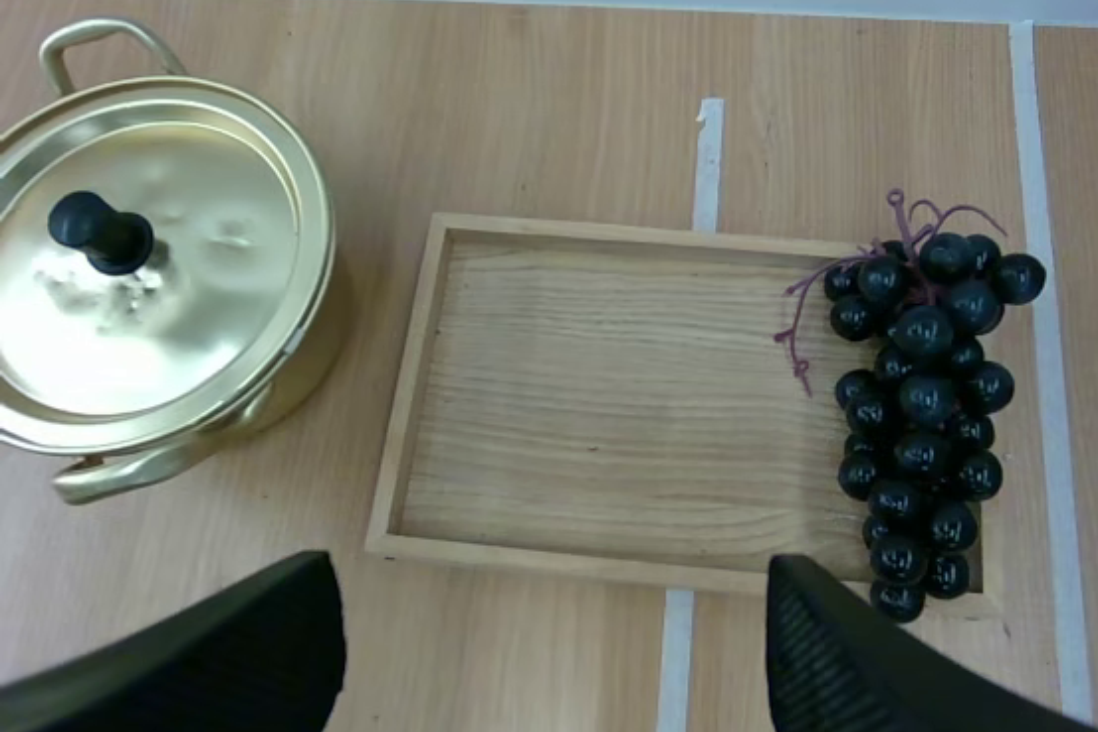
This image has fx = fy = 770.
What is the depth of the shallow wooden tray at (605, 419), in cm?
34.5
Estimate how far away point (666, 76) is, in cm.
41.4
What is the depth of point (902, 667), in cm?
7.8
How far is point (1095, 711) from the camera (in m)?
0.311
